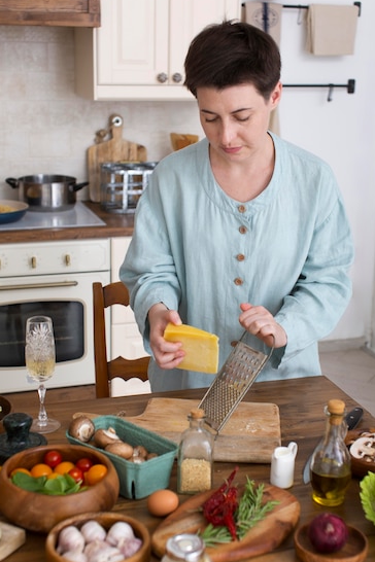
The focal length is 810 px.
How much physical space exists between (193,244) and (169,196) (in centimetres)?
14

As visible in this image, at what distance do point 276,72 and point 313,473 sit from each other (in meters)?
0.91

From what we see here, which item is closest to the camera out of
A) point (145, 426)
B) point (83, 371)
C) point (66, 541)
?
point (66, 541)

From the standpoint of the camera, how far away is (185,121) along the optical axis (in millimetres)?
4241

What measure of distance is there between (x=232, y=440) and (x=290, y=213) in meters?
0.64

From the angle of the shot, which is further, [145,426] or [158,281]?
[158,281]

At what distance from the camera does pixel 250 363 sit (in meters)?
1.74

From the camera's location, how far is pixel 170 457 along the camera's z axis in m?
1.54

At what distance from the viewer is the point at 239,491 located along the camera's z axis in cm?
151

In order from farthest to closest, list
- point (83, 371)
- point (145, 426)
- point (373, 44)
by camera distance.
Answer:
point (373, 44) > point (83, 371) > point (145, 426)

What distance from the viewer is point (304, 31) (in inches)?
173

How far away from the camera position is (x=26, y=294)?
3.58 m

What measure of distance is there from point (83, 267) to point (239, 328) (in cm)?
161

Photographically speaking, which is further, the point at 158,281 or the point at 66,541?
the point at 158,281

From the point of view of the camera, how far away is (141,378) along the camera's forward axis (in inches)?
95.1

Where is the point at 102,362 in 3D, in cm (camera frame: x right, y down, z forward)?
(-24, 23, 233)

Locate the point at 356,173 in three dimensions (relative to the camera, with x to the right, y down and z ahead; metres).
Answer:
(0.98, -0.63, 4.73)

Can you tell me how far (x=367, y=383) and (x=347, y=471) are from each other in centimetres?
313

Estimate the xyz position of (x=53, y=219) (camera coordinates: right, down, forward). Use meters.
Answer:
(-0.61, -0.28, 3.70)

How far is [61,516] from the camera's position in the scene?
136 cm

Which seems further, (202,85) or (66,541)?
(202,85)

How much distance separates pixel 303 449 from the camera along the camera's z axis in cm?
173

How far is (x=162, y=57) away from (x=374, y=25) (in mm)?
1485
